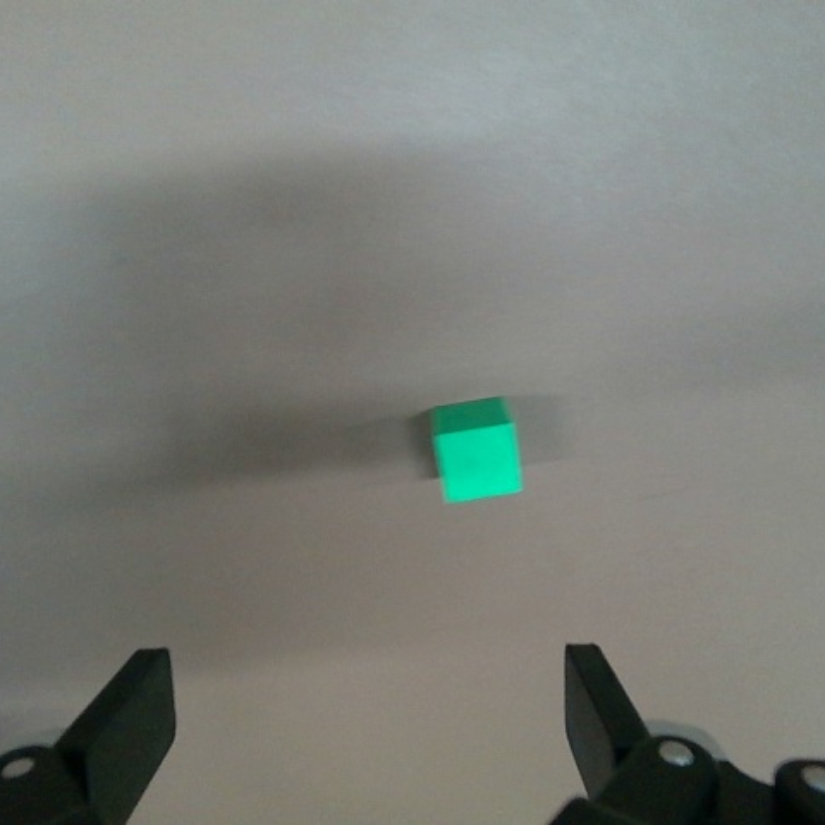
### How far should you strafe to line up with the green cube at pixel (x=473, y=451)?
Right by 40 millimeters

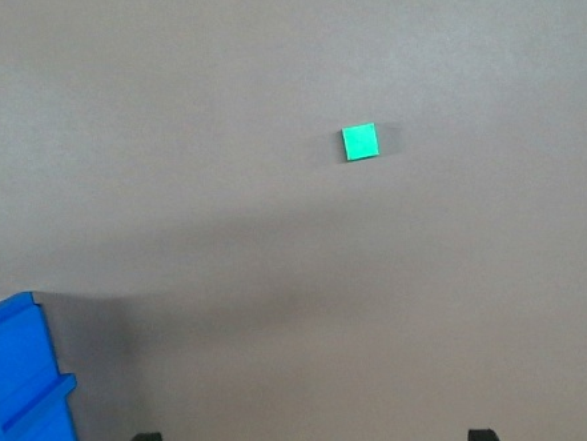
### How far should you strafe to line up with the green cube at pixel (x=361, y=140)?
Right by 27 millimeters

